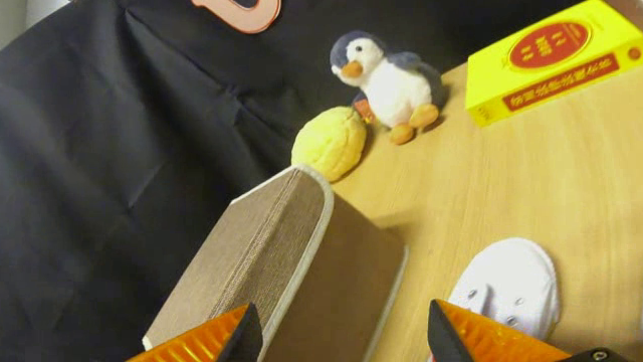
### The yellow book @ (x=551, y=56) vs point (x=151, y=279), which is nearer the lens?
The yellow book @ (x=551, y=56).

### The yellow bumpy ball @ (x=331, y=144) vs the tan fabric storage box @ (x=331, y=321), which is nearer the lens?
The tan fabric storage box.

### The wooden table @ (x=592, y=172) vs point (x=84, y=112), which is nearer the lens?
The wooden table @ (x=592, y=172).

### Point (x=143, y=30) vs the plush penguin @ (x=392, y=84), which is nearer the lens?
The plush penguin @ (x=392, y=84).

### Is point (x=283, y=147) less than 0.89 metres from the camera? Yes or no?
No.

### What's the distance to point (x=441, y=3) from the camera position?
56.8 centimetres.

